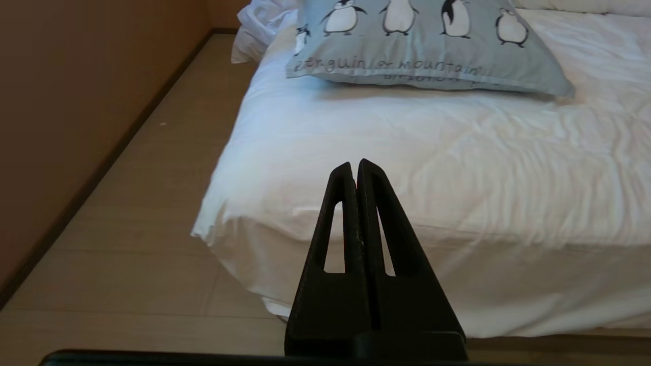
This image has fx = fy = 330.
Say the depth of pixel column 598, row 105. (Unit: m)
0.684 metres
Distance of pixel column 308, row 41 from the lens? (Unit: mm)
656 millimetres
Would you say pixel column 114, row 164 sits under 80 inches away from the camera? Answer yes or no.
yes
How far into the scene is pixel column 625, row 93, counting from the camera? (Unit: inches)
28.6 inches
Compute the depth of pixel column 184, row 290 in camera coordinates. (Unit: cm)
98.4 centimetres
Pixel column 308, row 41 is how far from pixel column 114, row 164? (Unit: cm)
113.7 centimetres
